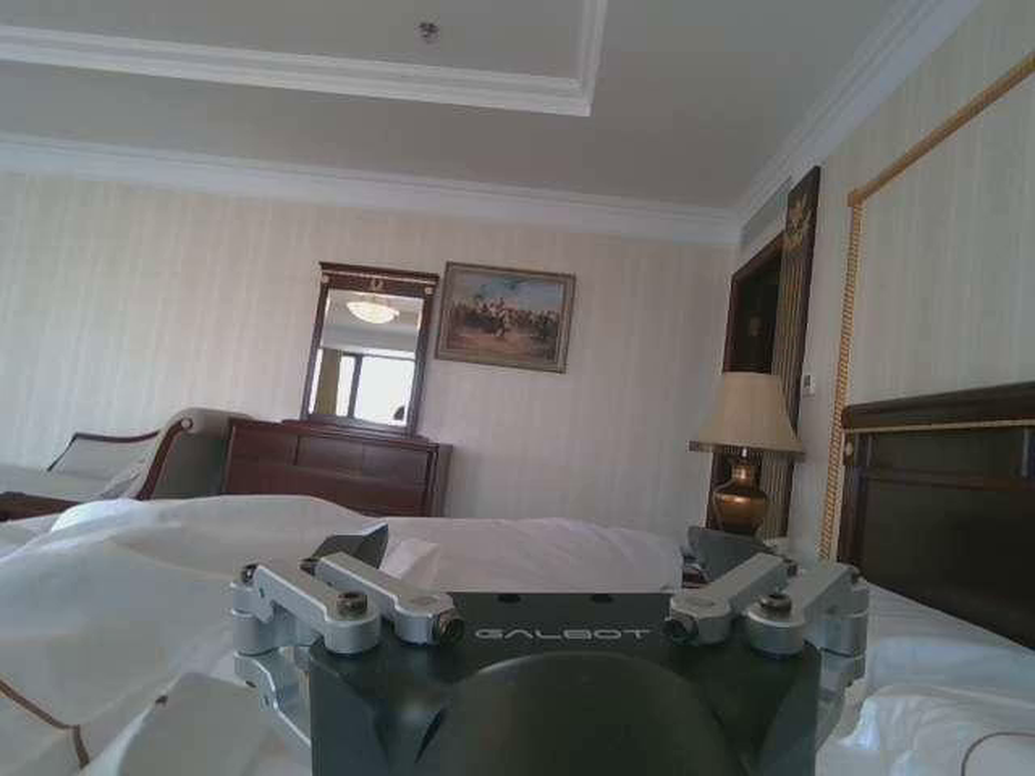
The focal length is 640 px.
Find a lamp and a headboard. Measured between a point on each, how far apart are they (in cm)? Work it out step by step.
Lamp: at (749, 419), depth ≈ 235.1 cm
Headboard: at (940, 468), depth ≈ 152.4 cm
Offset across the image ≈ 17.6 cm
Depth offset = 235.1 − 152.4 = 82.7 cm
Distance = √(offset across the image² + depth offset²) = √(17.6² + 82.7²) = 84.6 cm
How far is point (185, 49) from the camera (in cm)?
294.0
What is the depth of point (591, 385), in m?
3.767
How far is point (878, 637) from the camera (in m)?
1.114
